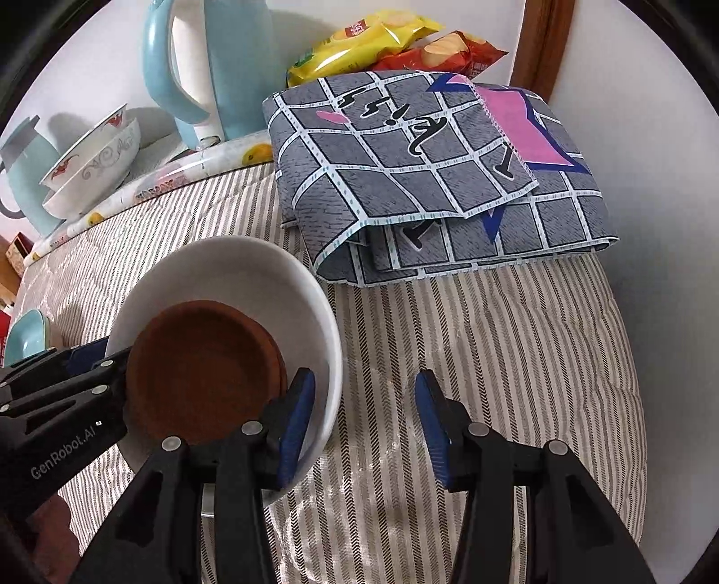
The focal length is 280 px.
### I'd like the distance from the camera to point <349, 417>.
around 13.9 centimetres

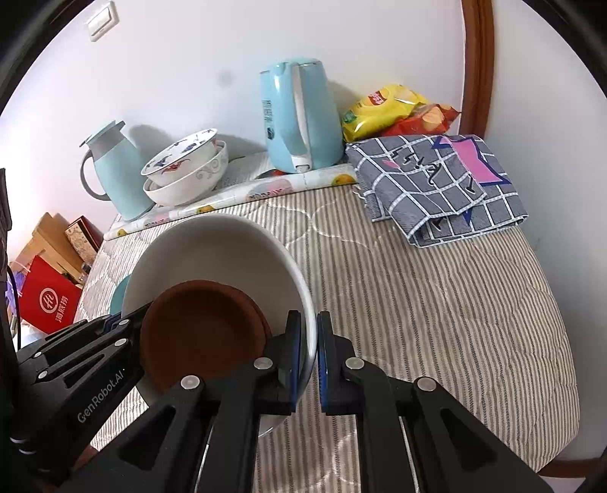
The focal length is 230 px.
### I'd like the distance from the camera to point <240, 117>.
around 43.6 centimetres

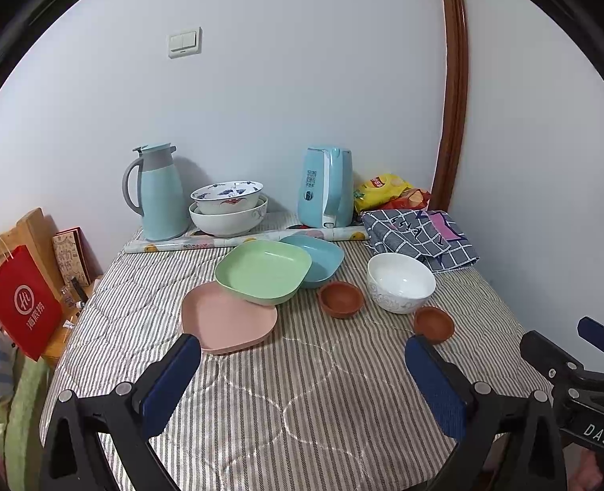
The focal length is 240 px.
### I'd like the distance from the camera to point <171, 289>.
around 41.0 centimetres

